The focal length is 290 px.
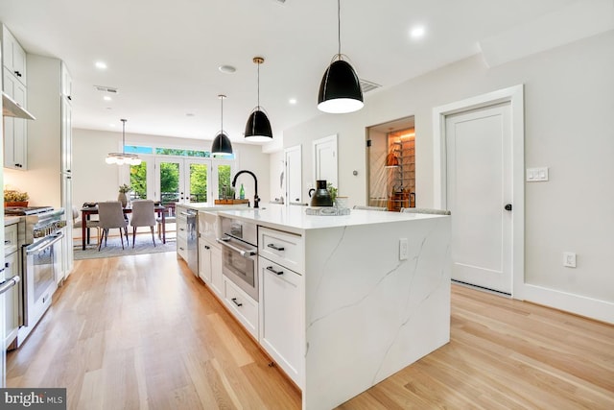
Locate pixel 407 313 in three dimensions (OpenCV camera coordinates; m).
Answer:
(0.60, 0.65, 1.72)

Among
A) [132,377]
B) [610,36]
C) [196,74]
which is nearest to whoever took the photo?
[132,377]

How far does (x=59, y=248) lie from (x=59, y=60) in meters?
2.13

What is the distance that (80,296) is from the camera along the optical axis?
2922mm

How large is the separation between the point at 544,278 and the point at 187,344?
3159mm

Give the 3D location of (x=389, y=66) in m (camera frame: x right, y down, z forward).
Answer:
(1.01, -1.68, 3.50)

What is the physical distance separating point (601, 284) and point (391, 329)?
2.09 meters

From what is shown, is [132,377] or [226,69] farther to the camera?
[226,69]

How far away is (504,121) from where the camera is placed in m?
2.98

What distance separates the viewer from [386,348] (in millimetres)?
1615

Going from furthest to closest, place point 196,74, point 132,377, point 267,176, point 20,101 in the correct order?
point 267,176, point 196,74, point 20,101, point 132,377

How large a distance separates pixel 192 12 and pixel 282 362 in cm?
278

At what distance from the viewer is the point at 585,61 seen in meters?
2.42

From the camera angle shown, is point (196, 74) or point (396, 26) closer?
point (396, 26)

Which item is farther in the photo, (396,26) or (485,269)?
(485,269)

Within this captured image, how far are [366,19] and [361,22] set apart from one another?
6 cm

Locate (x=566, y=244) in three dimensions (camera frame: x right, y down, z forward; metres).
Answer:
(2.32, 0.35, 2.56)

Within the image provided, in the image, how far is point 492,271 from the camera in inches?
122

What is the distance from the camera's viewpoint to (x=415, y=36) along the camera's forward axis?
111 inches

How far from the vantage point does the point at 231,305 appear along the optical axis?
2.31m

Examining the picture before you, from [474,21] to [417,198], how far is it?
198 centimetres

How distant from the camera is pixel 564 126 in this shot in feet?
8.35

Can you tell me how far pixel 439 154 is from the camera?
3494 mm
